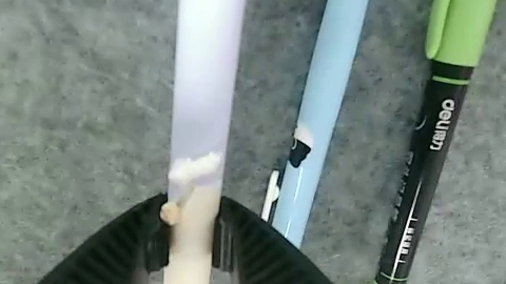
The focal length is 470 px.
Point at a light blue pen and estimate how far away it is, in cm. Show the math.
Location: (341, 42)
Endpoints: (312, 56), (351, 68)
Apparent size = √((351 − 312)² + (68 − 56)²) = 41 px
Real size ≈ 1.2 cm
Distance from the camera = focal length × real size ÷ apparent size = 470 × 1.2 ÷ 41 = 13.8 cm
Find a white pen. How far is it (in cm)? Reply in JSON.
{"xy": [212, 42], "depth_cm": 10.2}
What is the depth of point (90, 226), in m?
0.16
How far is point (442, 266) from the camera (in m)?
0.17
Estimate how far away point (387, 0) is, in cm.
13.8
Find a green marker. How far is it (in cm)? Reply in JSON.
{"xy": [446, 85], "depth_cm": 13.4}
